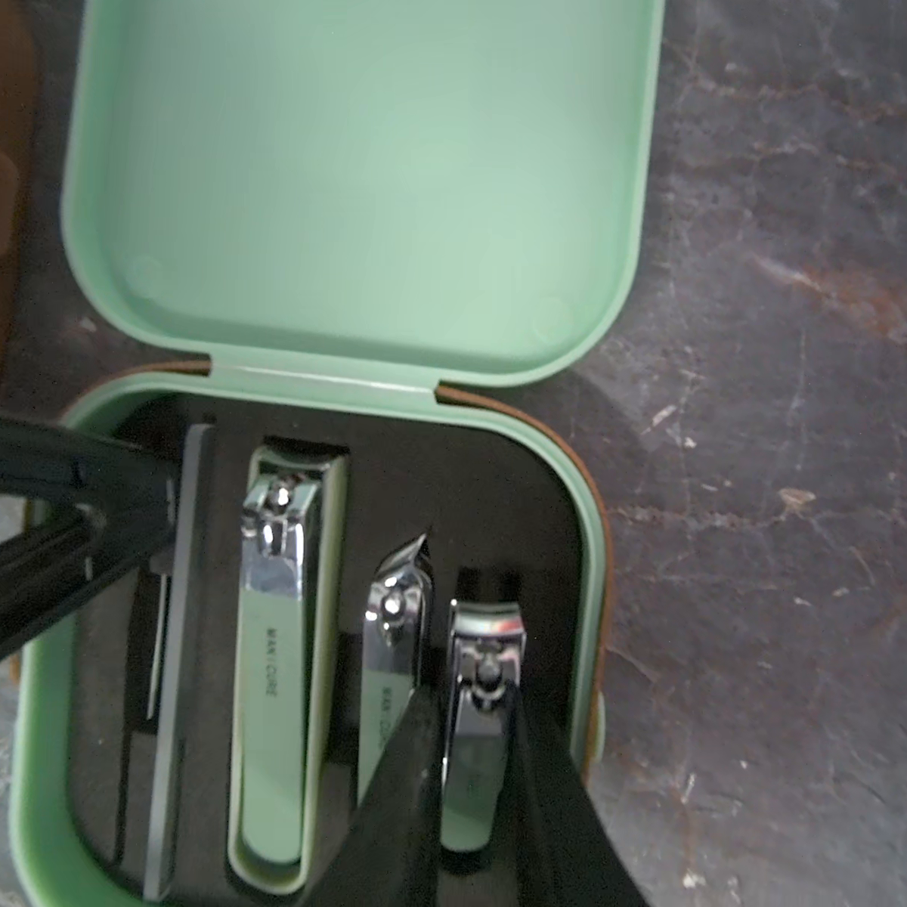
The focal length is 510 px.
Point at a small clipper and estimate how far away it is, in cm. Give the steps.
Location: (398, 599)
Edges: (362, 662), (421, 671)
Apparent span = sqrt((421 - 362)^2 + (671 - 662)^2) = 60 px
Physical span ≈ 1.1 cm
Depth = focal length * physical span / apparent span = 510 * 1.1 / 60 = 9.3 cm
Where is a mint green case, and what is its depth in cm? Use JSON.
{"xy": [353, 184], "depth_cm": 10.9}
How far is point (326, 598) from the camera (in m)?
0.102
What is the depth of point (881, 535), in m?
0.106
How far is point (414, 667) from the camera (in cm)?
9.7
